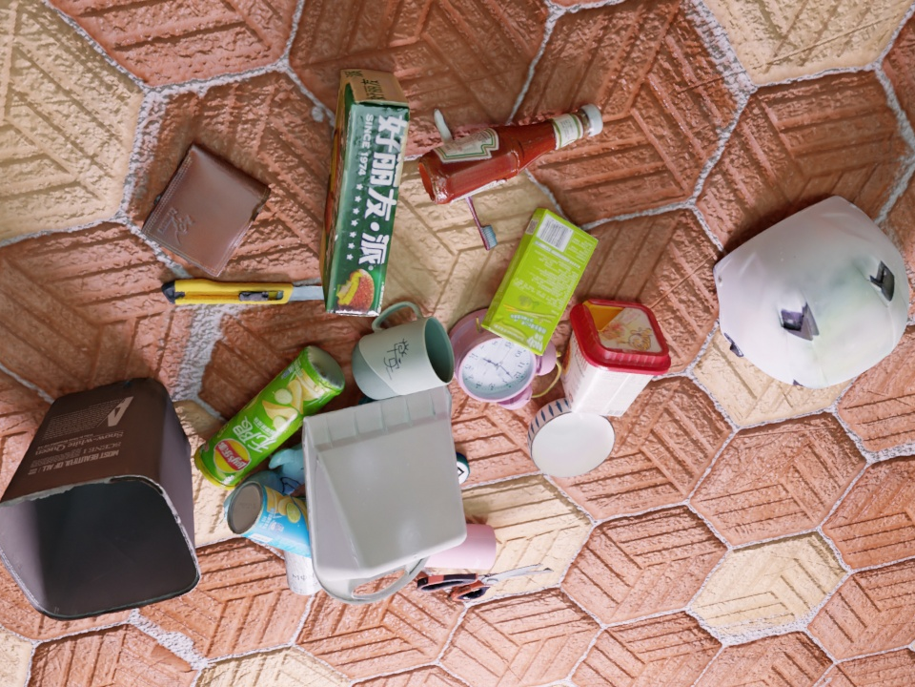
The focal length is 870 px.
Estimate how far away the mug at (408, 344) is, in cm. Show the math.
Edges: (351, 355), (454, 356)
True span across the view ≈ 12.5 cm
Apparent span = sqrt((454 - 351)^2 + (356 - 355)^2) = 103 px
Distance from the camera = focal length * true span / apparent span = 870 * 12.5 / 103 = 105.6 cm
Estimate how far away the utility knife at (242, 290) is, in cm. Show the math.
Edges: (161, 291), (322, 291)
True span across the view ≈ 19.1 cm
Apparent span = 322 - 161 = 161 px
Distance from the camera = focal length * true span / apparent span = 870 * 19.1 / 161 = 103.2 cm
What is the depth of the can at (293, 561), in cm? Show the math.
Edges: (293, 497), (311, 595)
True span across the view ≈ 14.2 cm
Apparent span = sqrt((311 - 293)^2 + (595 - 497)^2) = 100 px
Distance from the camera = focal length * true span / apparent span = 870 * 14.2 / 100 = 123.5 cm
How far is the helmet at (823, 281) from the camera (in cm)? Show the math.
Edges: (730, 348), (899, 251)
True span across the view ≈ 24.2 cm
Apparent span = sqrt((899 - 730)^2 + (348 - 251)^2) = 195 px
Distance from the camera = focal length * true span / apparent span = 870 * 24.2 / 195 = 108.0 cm
